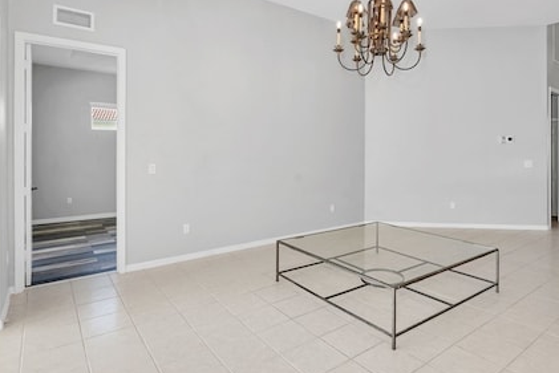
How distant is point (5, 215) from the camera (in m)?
3.30

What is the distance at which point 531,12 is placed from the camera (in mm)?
4762

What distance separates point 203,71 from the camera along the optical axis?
4302 mm

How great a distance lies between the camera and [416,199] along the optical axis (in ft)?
19.7

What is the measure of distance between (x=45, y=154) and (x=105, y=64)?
1.89m

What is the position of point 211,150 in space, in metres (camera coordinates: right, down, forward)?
(-0.77, -0.43, 4.44)

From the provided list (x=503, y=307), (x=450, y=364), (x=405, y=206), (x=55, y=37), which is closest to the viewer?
(x=450, y=364)

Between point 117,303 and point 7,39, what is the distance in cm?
237

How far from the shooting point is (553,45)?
218 inches

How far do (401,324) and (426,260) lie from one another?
1.06 meters

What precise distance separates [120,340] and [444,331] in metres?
2.18

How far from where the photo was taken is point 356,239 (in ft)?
13.0

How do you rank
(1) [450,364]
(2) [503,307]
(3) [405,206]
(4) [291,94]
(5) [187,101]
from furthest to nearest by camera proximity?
(3) [405,206], (4) [291,94], (5) [187,101], (2) [503,307], (1) [450,364]

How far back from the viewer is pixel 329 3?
4.76 m

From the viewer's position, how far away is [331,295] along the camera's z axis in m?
3.17

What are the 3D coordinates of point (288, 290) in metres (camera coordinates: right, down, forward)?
(0.10, 0.92, 3.37)

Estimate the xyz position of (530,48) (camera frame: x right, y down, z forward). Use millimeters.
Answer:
(3942, -2162, 5360)

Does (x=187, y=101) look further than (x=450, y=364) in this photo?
Yes

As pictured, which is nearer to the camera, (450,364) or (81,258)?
(450,364)

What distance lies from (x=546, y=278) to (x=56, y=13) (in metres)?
5.24

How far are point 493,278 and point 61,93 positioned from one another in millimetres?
7307

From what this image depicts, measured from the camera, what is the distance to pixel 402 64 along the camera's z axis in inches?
234

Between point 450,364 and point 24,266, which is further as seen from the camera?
point 24,266
